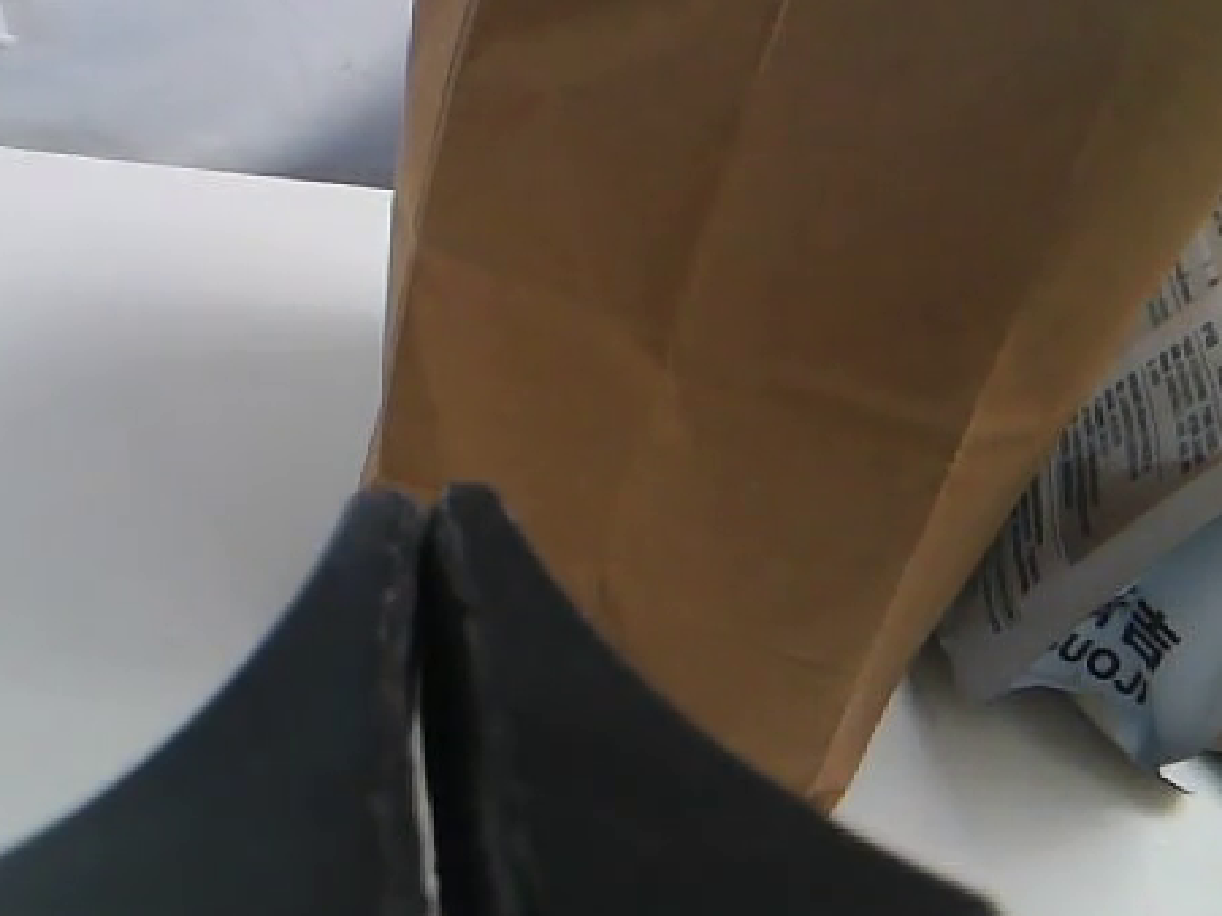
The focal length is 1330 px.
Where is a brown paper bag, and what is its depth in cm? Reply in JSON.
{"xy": [795, 193], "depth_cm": 29.7}
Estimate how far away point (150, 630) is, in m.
0.402
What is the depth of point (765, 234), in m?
0.303
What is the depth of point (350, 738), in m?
0.074
